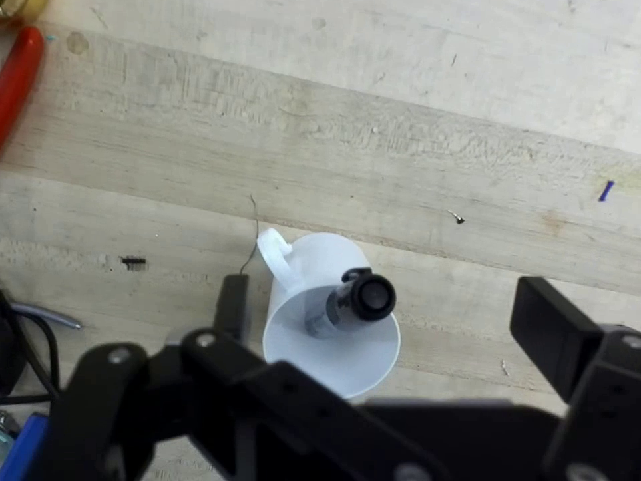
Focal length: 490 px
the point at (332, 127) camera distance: 29.7 centimeters
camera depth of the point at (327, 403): 8.8 centimeters
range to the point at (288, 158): 30.2 centimeters
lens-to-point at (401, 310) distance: 34.8 centimeters
